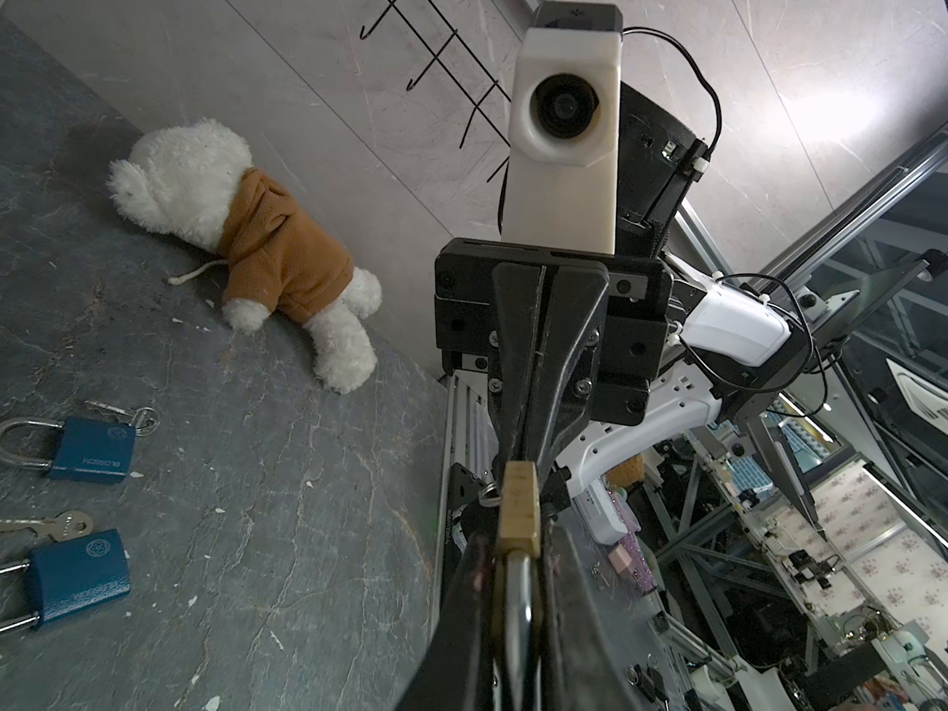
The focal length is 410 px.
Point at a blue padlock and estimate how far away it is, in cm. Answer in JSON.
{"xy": [95, 452], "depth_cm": 25.6}
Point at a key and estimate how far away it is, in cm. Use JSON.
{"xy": [70, 523], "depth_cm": 23.6}
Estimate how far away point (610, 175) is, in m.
0.154
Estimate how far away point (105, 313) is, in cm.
33.0
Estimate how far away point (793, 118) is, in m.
0.646
